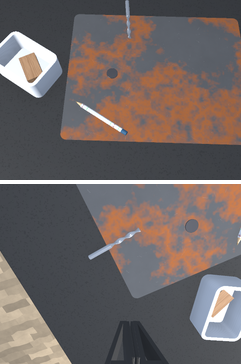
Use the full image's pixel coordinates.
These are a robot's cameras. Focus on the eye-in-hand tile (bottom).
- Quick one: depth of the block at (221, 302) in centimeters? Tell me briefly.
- Roughly 35.6cm from the viewpoint.
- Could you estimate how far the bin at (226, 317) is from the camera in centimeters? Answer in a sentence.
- The camera is 38.3cm from the bin at (226, 317).
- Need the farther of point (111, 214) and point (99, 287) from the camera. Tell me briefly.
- Point (99, 287).
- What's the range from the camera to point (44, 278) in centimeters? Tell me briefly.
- Approximately 33.9cm.
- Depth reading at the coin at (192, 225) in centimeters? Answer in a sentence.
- Its depth is about 31.5cm.
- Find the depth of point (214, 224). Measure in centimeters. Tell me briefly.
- Roughly 31.9cm.
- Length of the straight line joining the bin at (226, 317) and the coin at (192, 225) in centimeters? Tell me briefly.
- Just about 21.4cm.
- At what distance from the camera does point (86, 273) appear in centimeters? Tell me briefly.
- Around 34.1cm.
